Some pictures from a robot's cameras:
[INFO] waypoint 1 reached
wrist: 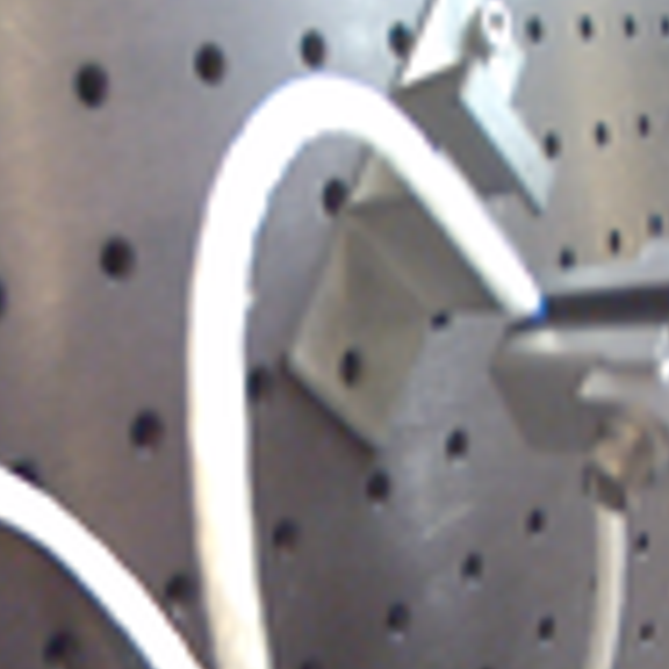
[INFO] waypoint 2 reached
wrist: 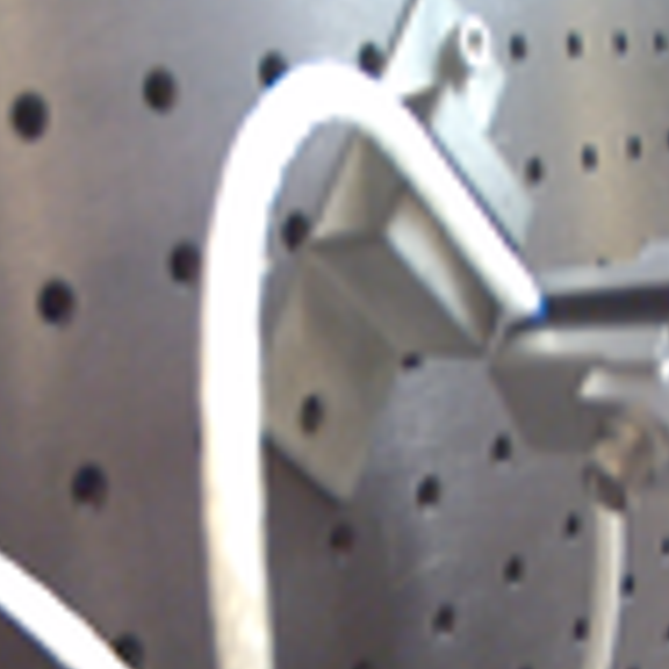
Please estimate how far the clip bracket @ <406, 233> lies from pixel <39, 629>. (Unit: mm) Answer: 80 millimetres
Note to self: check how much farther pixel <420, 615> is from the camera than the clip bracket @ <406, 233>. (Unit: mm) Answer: 36 millimetres
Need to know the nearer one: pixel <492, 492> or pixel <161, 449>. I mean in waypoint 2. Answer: pixel <161, 449>
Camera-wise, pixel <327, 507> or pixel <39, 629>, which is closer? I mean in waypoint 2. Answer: pixel <39, 629>
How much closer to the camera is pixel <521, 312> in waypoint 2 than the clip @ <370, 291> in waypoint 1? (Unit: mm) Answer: 29 millimetres
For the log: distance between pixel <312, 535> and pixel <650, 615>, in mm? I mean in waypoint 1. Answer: 136 millimetres
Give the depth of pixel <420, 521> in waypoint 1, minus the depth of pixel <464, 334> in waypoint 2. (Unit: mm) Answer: 32 millimetres
